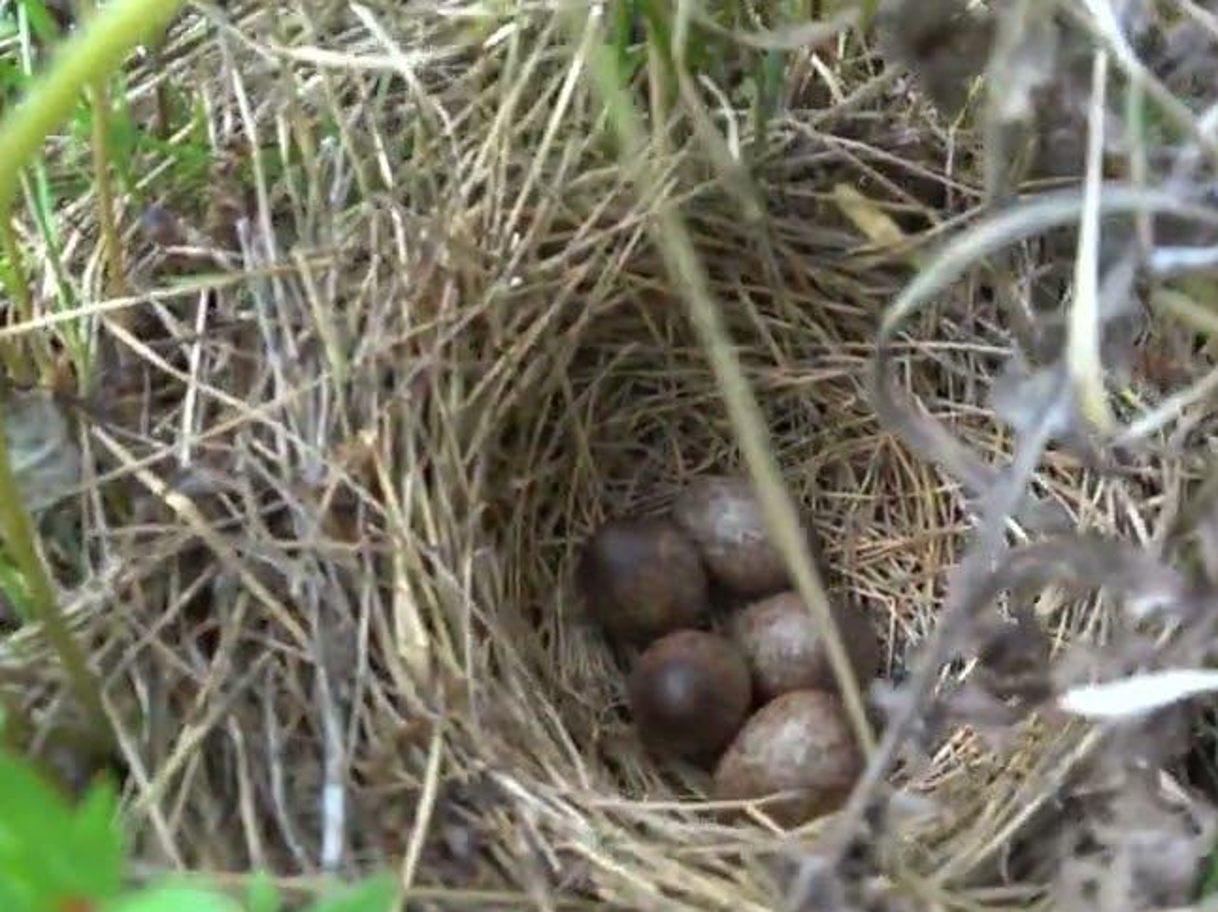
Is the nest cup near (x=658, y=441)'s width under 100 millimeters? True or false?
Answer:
true
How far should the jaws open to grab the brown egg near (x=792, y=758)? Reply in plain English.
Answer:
About 15 millimeters across.
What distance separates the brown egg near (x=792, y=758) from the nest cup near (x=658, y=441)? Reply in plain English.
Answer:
roughly 61 millimeters
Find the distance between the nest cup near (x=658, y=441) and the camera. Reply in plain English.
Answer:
The nest cup near (x=658, y=441) sits about 342 millimeters away.
